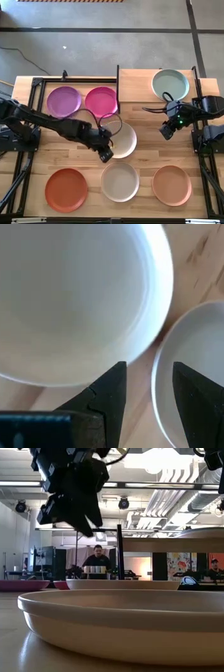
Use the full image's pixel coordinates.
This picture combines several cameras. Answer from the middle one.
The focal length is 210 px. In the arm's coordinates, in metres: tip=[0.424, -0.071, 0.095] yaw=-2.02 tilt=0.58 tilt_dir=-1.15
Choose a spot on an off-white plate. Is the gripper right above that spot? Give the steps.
Off-white plate: at (216, 372)
Going straight down, the gripper lands at: (105, 363)
Offset right in the picture ≈ 0.144 m
Offset up in the picture ≈ -0.015 m
Picture right, in the arm's axes = (cos(yaw), sin(yaw)) = (cos(-2.02), sin(-2.02)) = (-0.434, -0.901)
Picture up, in the arm's axes = (-sin(yaw), cos(yaw)) = (0.901, -0.434)
Move = offset right * picture right + offset up * picture up = 0.144 * (-0.434, -0.901) + (-0.015) * (0.901, -0.434) = (-0.076, -0.123) m
New position = tip + move = (0.424, -0.071) + (-0.076, -0.123) = (0.348, -0.194) m
Distance to move = sqrt((-0.076)^2 + (-0.123)^2) = 0.145 m
Lined up (within 0.02 m)? 0.145 >= 0.02, so no
